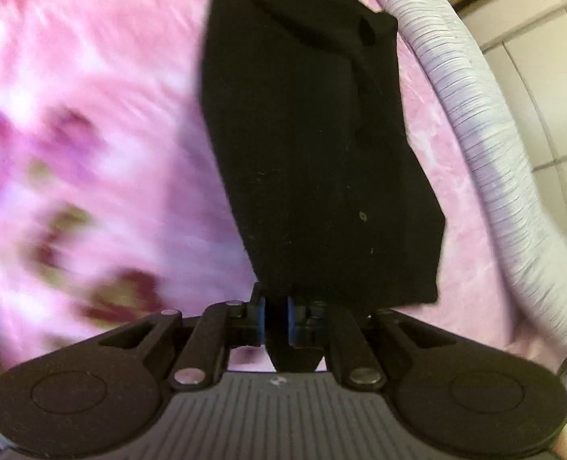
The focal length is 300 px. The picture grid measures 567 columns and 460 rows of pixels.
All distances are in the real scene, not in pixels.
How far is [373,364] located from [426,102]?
60.7 centimetres

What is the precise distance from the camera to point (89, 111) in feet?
0.562

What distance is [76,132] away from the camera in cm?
16.5

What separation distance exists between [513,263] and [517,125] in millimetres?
1606

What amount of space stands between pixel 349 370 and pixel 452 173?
57.1 centimetres

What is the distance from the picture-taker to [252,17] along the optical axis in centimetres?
28.2

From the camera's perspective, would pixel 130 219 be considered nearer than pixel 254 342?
No

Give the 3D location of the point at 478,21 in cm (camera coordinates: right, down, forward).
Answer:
(137.8, -143.5, 134.6)

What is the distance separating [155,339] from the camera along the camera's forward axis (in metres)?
0.074

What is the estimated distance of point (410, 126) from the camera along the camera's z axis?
1.505 feet

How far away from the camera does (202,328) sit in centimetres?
8.6

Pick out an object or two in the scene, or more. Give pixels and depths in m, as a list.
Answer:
- pink bed [83,123]: 0.168 m

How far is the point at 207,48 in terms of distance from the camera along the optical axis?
0.243m

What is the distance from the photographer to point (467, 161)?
584mm

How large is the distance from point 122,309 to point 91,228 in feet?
0.182

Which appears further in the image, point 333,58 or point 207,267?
point 333,58

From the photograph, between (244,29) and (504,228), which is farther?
(504,228)

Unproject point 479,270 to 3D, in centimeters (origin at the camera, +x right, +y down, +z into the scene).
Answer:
(39.7, 8.5, 50.7)
